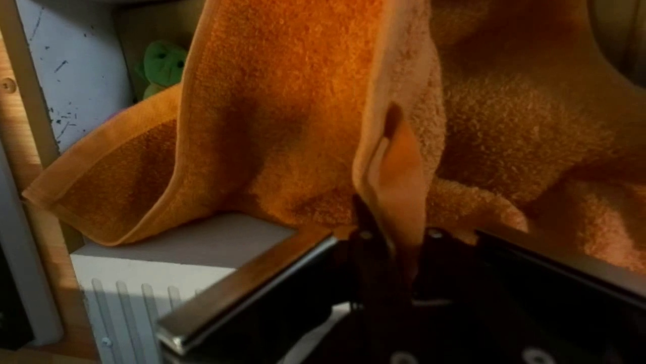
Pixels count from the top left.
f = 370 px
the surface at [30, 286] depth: 23.7 cm
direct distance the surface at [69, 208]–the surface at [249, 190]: 10.9 cm
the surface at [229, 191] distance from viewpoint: 24.9 cm
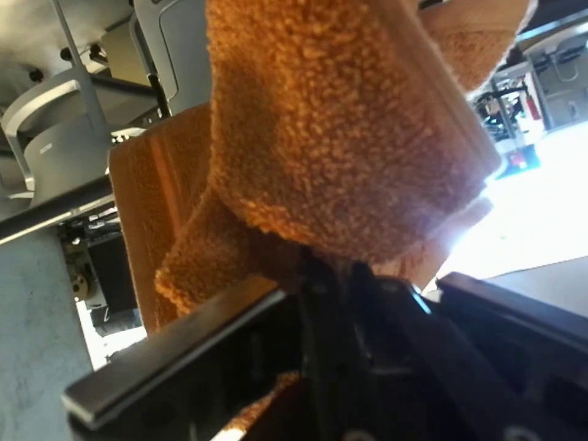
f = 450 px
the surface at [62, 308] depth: 242.9 cm
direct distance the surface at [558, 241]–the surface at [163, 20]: 472.9 cm
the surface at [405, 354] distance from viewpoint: 10.5 cm
